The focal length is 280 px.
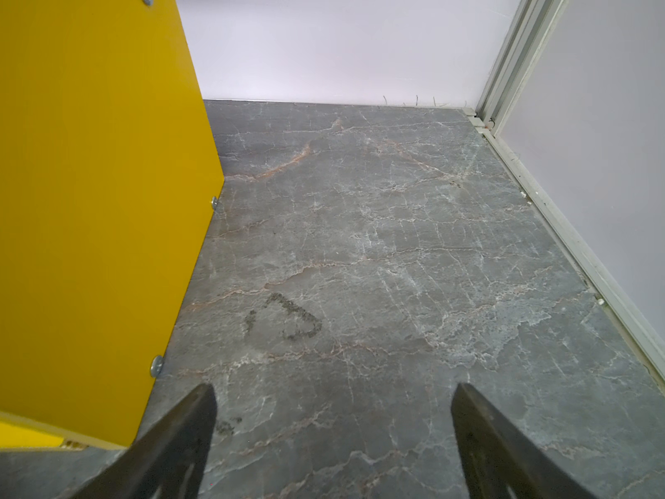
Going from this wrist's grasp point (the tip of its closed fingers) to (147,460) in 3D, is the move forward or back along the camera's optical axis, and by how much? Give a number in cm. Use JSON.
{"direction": "back", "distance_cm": 2.5}

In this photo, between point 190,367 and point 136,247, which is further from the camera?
point 190,367

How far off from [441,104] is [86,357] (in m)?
0.489

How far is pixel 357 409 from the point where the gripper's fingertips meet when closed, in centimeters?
7.4

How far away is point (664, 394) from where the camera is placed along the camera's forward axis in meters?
0.184

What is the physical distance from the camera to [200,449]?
0.318ft

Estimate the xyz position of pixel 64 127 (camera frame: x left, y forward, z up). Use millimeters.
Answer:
(94, 97, 40)

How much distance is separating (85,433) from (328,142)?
0.289m

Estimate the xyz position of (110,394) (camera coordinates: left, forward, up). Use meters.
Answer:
(0.100, 0.128, -0.061)

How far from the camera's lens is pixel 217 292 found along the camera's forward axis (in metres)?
0.196

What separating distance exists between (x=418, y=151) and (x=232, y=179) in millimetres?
206

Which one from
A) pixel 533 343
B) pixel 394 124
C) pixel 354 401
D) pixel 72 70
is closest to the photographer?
pixel 72 70

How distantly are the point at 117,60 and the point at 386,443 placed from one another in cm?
21.2

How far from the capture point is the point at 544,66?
0.345 meters

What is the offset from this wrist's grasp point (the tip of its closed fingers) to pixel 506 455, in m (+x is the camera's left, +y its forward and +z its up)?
(-0.041, -0.029, 0.003)

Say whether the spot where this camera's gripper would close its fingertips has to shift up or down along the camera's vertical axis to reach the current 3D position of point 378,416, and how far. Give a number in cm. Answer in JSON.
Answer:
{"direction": "down", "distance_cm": 3.8}

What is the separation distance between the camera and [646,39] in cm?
24.1

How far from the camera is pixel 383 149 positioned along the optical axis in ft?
1.037

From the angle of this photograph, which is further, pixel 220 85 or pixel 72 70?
pixel 220 85

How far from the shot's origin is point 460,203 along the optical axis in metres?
0.269

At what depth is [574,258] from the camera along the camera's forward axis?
260 mm

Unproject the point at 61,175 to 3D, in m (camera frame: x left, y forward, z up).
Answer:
(0.094, 0.097, 0.024)

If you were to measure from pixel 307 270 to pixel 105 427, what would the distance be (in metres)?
0.132

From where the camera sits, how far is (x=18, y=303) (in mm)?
86

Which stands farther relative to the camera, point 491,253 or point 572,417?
point 491,253

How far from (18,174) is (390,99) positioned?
43.3 cm

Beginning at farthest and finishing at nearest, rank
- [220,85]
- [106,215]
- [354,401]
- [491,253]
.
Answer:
[220,85], [491,253], [354,401], [106,215]
